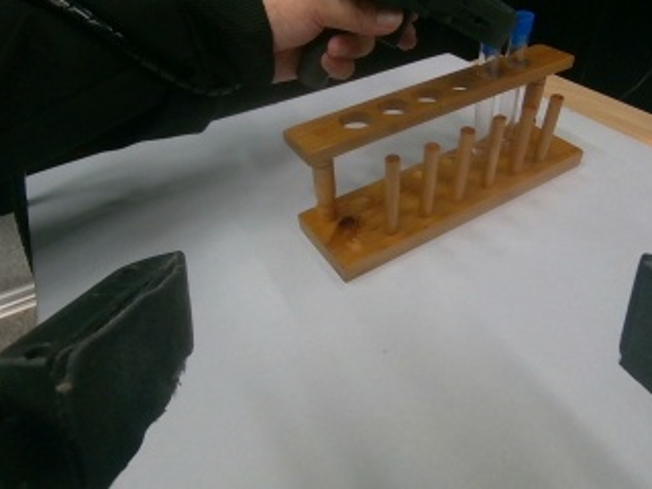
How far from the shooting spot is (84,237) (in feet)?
1.197

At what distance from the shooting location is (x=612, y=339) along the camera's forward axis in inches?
9.59

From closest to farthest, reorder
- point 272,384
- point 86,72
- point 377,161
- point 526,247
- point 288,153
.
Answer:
point 272,384 < point 86,72 < point 526,247 < point 377,161 < point 288,153

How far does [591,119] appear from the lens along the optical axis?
0.422 metres

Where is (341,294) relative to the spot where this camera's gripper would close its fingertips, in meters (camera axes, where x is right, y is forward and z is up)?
(-0.007, 0.180, -0.026)

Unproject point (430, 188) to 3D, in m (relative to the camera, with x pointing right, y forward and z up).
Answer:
(0.071, 0.296, 0.038)

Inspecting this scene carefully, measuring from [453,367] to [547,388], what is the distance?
50mm

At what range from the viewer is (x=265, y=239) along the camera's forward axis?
0.339 meters

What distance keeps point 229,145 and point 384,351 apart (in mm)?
282

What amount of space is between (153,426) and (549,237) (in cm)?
28.0

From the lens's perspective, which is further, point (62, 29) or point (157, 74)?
point (157, 74)

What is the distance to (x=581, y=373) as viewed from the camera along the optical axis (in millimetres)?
230

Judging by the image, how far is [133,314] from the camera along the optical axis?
7.1 centimetres

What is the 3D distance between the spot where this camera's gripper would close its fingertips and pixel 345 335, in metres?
0.164

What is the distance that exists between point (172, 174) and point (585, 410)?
0.374m

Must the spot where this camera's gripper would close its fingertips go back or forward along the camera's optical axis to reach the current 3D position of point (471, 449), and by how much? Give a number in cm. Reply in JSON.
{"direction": "forward", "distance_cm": 9.8}

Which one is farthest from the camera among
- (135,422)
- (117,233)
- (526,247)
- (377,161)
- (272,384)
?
(377,161)

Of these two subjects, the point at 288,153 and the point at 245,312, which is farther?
the point at 288,153

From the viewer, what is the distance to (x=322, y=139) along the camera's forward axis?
0.272 meters

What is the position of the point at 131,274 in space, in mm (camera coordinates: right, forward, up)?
(-34, 81, -5)

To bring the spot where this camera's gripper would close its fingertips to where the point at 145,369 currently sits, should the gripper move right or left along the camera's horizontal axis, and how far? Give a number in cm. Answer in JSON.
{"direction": "left", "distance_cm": 4.7}

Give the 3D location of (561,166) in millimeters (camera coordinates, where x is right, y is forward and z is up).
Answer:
(196, 353, 65)

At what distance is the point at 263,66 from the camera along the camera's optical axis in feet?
1.011

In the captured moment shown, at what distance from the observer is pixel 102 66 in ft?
0.900

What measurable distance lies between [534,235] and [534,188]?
5.9 centimetres

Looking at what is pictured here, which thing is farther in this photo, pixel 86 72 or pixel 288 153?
pixel 288 153

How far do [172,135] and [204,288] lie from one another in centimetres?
11.9
